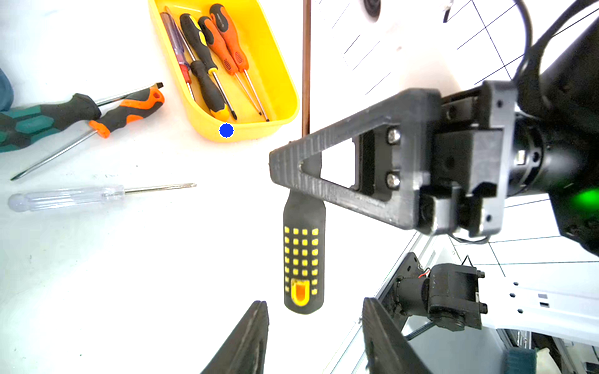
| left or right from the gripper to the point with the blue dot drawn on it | Left |
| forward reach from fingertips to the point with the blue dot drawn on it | 20.1 cm |
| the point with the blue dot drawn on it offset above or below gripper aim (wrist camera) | 3.0 cm up |
